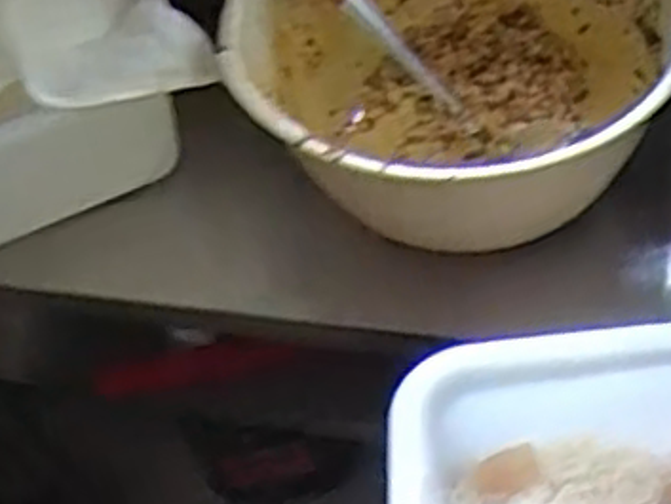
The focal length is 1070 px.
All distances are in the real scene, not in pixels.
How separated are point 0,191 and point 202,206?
15.0cm

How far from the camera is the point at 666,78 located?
2.172ft

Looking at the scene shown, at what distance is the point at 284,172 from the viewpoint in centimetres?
81.7

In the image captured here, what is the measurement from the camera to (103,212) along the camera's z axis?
854 mm

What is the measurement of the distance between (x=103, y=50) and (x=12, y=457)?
2.957 ft

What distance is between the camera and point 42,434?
1430mm

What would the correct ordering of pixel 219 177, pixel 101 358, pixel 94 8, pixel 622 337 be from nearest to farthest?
1. pixel 622 337
2. pixel 94 8
3. pixel 219 177
4. pixel 101 358

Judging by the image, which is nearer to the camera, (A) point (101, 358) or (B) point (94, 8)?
(B) point (94, 8)

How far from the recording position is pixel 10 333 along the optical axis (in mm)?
1102

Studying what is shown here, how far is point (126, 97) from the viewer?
0.744 m

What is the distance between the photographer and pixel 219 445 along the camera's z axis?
1.368 meters

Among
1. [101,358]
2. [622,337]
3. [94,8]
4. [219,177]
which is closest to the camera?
[622,337]

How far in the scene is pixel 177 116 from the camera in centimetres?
77.1

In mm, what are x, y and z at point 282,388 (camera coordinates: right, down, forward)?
(-53, 140, 1095)

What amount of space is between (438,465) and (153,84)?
12.99 inches

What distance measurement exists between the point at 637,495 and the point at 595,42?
1.287 ft

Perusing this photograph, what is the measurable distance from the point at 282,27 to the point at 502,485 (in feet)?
1.280

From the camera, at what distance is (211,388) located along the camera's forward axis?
1146 millimetres

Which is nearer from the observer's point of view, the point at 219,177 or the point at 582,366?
the point at 582,366

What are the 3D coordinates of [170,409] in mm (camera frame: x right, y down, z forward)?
(-189, 184, 1263)

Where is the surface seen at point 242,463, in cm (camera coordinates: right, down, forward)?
(-12.3, 28.2, 143.2)

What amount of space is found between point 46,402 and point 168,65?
708mm

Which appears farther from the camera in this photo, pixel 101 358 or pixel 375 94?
pixel 101 358
